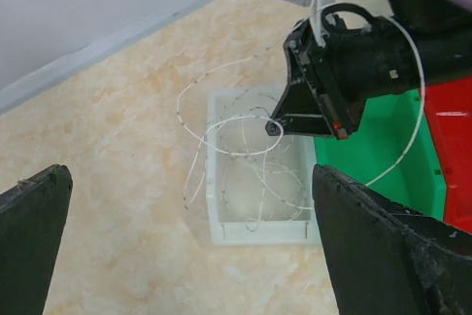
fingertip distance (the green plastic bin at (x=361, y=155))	17.0 inches
